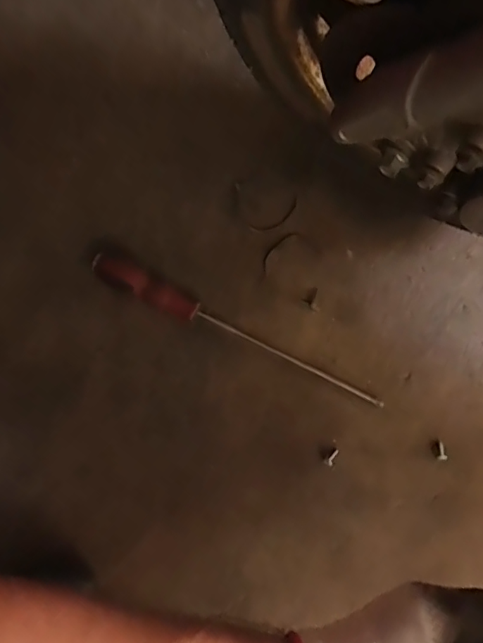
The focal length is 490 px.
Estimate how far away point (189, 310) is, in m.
0.448
